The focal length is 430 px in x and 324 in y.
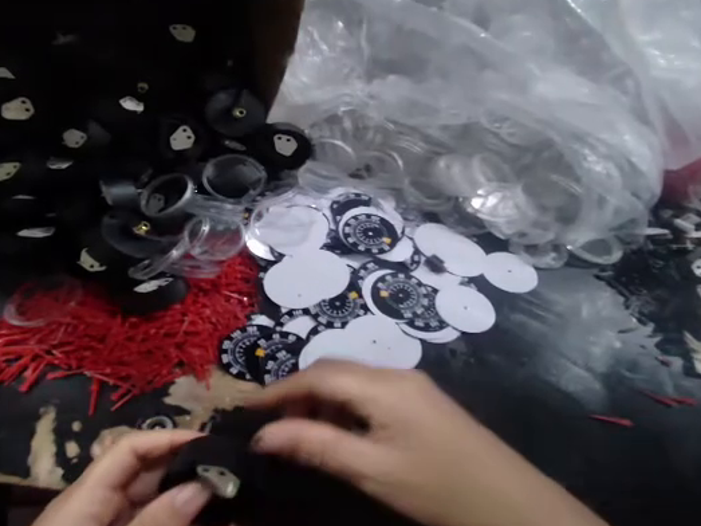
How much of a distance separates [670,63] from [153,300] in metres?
0.392

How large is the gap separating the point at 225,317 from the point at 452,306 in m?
0.167

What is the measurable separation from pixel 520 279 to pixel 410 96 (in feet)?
0.780

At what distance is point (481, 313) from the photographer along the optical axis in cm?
35.3

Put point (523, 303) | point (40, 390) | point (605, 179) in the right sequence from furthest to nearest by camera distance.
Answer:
point (523, 303), point (605, 179), point (40, 390)

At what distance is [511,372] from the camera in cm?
33.6

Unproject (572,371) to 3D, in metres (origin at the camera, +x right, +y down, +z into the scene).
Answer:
(0.150, 0.097, 0.347)

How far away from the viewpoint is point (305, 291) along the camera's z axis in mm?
314

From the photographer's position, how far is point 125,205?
0.934 ft

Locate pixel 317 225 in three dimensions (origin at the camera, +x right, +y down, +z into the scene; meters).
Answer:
(-0.027, -0.039, 0.330)

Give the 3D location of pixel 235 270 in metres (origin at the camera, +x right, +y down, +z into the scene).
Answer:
(-0.085, 0.007, 0.312)

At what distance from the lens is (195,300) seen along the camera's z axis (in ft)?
0.950

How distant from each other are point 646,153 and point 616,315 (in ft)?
0.550

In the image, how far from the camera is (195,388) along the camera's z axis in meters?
0.281

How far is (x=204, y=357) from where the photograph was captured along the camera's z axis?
0.918ft

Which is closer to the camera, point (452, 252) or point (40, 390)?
point (40, 390)

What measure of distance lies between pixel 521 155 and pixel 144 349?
14.19 inches

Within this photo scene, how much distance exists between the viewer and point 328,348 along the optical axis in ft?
1.010

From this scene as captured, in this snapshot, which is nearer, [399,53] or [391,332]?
[391,332]

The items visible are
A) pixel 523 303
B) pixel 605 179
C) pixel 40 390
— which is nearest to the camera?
pixel 40 390

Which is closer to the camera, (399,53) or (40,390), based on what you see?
(40,390)

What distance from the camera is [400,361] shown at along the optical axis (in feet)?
1.049

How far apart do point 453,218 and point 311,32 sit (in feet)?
0.796
